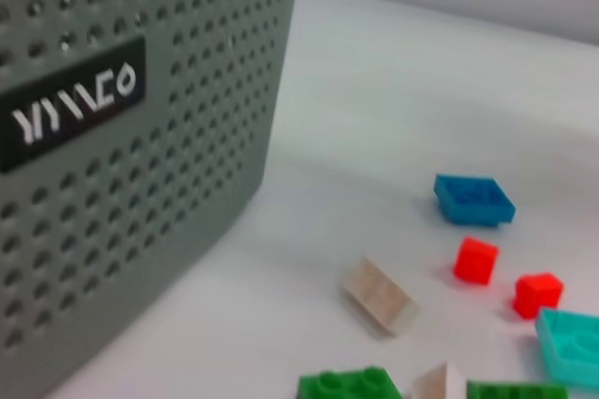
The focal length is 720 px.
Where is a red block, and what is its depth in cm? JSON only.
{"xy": [476, 258], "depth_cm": 31.7}
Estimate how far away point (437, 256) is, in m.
0.34
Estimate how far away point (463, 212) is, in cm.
36.1
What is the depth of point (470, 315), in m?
0.30
